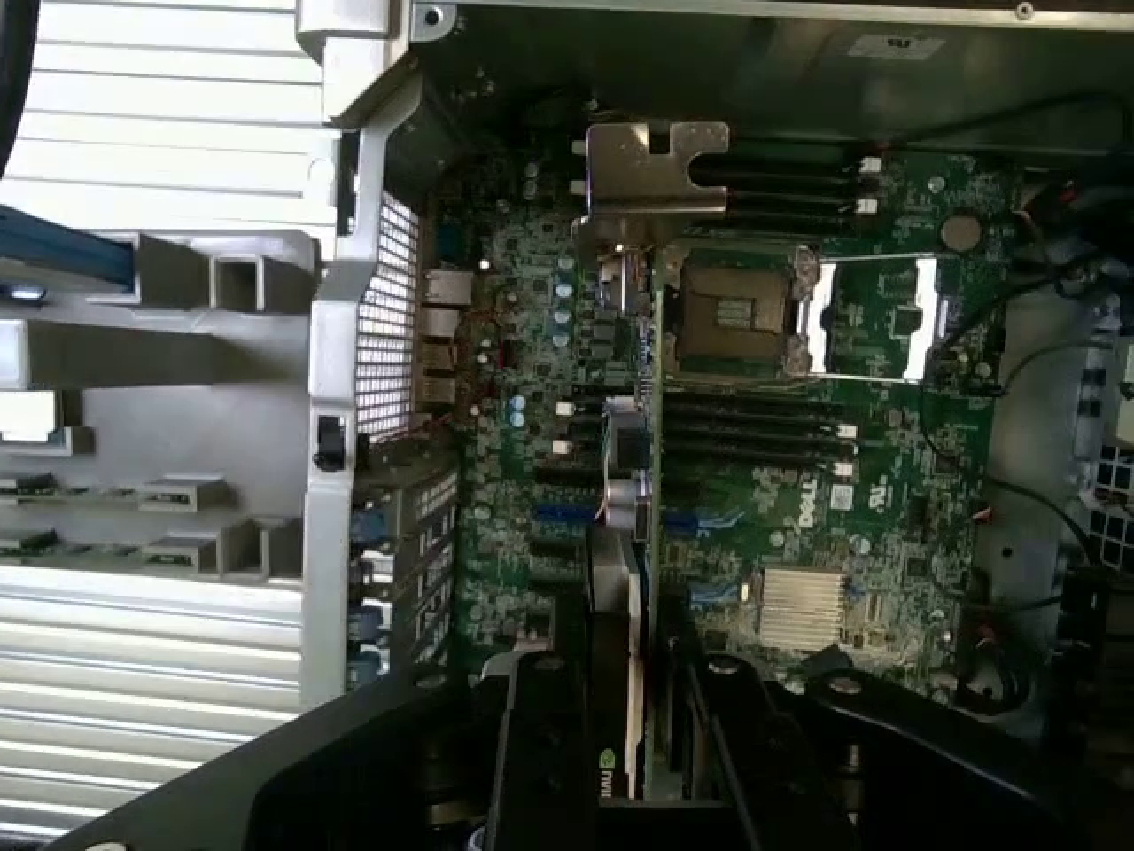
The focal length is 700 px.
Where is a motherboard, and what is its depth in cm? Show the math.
Position in the image: (817, 523)
Edge pixels: (446, 396), (989, 426)
Span in the image = √((989 - 446)² + (426 - 396)²) = 544 px
True span ≈ 28.8 cm
Depth = focal length × true span / span in the image = 700 × 28.8 / 544 = 37.1 cm
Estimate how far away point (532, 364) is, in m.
0.383
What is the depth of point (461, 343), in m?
0.378
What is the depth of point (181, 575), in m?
0.430
